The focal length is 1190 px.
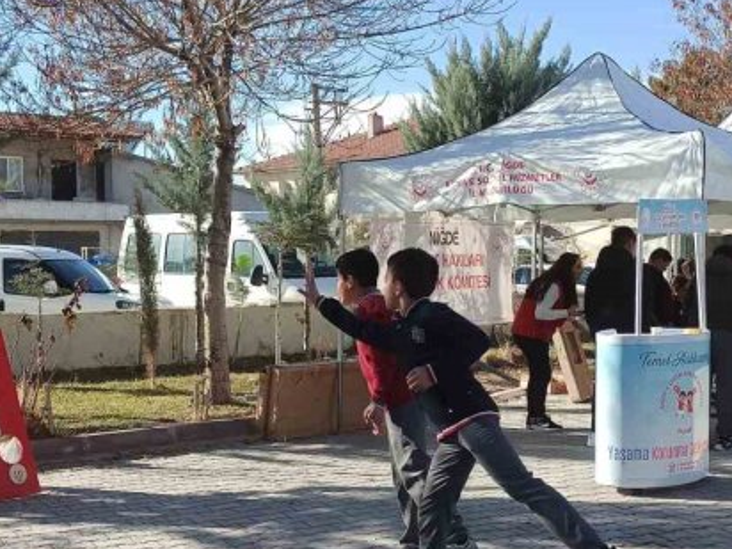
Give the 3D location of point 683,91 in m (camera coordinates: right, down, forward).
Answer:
(8.20, -4.72, 31.28)

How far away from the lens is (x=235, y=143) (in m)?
12.8

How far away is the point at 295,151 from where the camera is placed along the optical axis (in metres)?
25.3

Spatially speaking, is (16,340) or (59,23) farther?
(16,340)

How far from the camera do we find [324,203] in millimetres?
21186

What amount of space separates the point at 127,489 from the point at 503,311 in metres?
5.80

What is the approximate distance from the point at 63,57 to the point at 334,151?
32693mm

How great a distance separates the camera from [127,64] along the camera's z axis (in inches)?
500

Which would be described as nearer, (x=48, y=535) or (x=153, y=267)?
(x=48, y=535)

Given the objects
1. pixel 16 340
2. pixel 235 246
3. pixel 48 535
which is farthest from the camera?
pixel 235 246

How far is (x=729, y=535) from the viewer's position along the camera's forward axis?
7.24m

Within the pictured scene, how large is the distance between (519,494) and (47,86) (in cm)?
912

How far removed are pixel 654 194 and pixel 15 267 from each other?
1185 centimetres

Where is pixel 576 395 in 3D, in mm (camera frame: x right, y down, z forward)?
(2503, 1442, 14207)

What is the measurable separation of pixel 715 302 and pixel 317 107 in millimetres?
6001

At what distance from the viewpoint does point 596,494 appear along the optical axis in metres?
8.62

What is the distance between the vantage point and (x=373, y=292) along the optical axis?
673 centimetres

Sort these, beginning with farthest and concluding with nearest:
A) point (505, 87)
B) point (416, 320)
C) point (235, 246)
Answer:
point (505, 87) → point (235, 246) → point (416, 320)

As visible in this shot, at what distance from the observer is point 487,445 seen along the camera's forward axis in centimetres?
531

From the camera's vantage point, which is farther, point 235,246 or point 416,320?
point 235,246

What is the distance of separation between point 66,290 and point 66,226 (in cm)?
2190

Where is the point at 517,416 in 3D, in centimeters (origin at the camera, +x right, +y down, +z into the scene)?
(166, 156, 1306)

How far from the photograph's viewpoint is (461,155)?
11500mm
